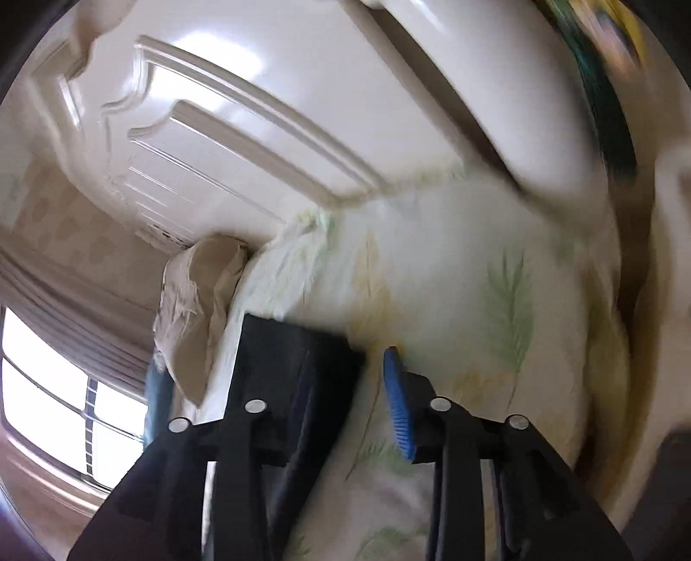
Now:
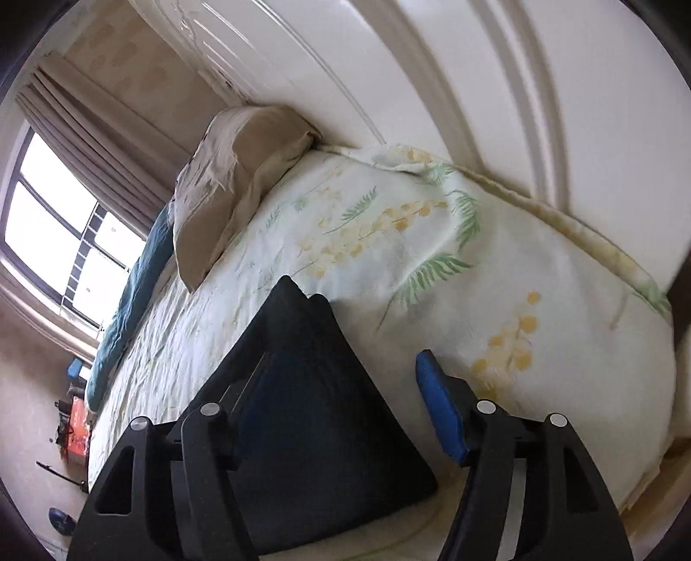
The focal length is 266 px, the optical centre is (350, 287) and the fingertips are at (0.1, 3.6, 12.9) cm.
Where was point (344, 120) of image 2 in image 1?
[257, 223]
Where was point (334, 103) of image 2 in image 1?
[246, 214]
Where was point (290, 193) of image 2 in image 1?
[243, 292]
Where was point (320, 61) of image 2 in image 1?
[226, 188]
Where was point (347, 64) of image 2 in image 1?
[239, 181]
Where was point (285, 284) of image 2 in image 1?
[249, 318]
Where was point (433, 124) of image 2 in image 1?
[299, 192]
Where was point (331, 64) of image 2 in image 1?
[233, 186]
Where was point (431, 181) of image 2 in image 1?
[314, 224]
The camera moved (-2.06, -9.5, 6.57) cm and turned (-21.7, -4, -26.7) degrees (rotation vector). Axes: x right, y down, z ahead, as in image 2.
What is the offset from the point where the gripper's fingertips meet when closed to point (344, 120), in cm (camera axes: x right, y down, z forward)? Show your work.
Same point in image 1: (257, 223)
Lens distortion: too large to triangulate
Depth by eye ≈ 24.8 cm
Right of the camera ≈ -0.6 cm
Down from the camera ≈ -18.3 cm
Offset = (right, down, depth) - fingertips = (-0.6, -18.3, 24.8) - (0.1, 3.6, 12.9) = (-0.7, -21.9, 11.9) cm
Would closing now pinch that exact spot? no
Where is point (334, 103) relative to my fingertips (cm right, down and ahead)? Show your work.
Same point in image 1: (246, 214)
Lens distortion: too large to triangulate
Depth by eye ≈ 22.9 cm
Right of the camera ≈ -1.7 cm
Down from the camera ≈ -19.4 cm
Offset = (right, down, depth) - fingertips = (-1.7, -19.4, 22.9) - (0.1, 3.6, 12.9) = (-1.8, -23.0, 10.0) cm
Would closing now pinch that exact spot? no
